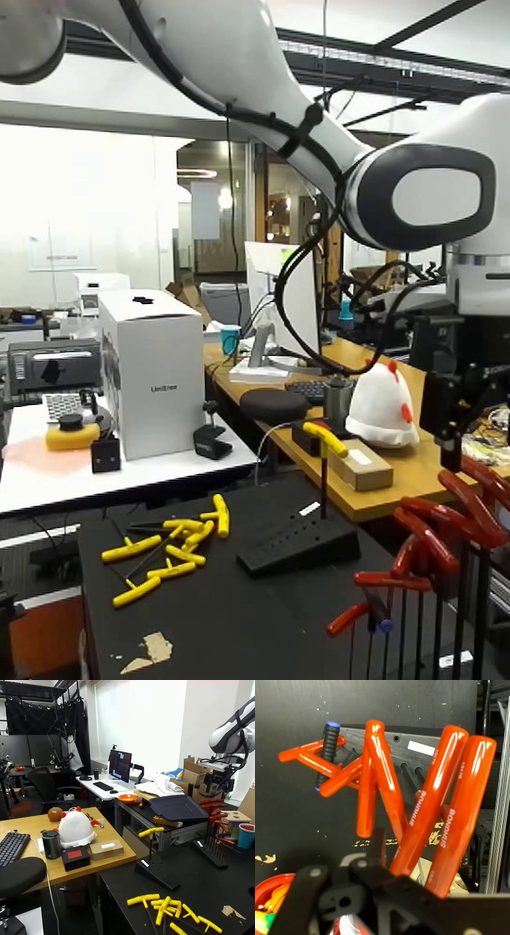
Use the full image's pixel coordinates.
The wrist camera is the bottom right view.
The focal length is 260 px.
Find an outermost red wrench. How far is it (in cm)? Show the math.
Pixel: (464, 814)
Opposite edges: (448, 812), (476, 821)
Apparent size = √((476 − 448)² + (821 − 812)²) = 29 px
Physical size ≈ 1.9 cm
Depth = focal length × physical size ÷ apparent size = 260 × 1.9 ÷ 29 = 17.0 cm
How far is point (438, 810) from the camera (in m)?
0.187
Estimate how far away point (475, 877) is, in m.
0.532
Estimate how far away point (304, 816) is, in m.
0.482
